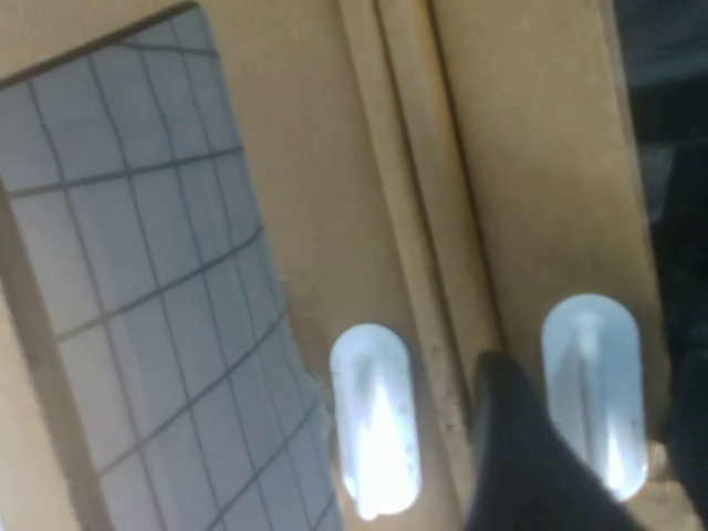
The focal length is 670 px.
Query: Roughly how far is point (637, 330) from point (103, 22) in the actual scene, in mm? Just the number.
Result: 123
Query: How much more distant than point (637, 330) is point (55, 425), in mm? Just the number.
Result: 57
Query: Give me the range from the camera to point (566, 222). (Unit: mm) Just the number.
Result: 117
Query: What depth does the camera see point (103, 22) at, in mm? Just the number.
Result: 143
